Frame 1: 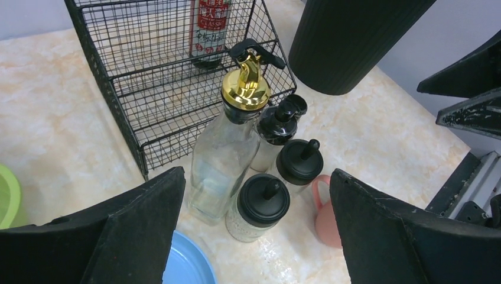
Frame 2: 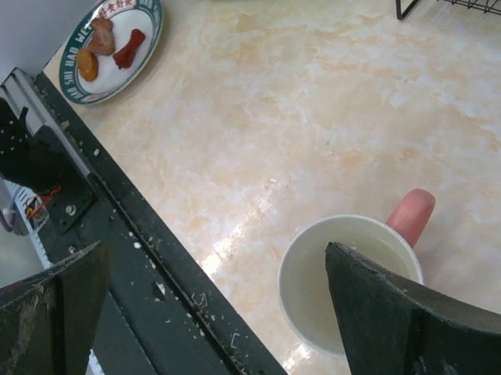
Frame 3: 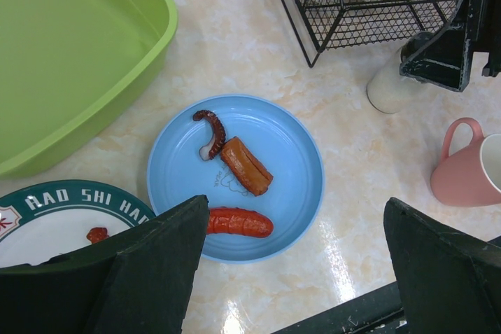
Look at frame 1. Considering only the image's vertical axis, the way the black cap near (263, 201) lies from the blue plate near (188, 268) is up.
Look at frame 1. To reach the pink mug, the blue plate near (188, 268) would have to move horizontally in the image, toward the right.
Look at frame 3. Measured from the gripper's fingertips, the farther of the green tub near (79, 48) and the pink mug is the green tub.
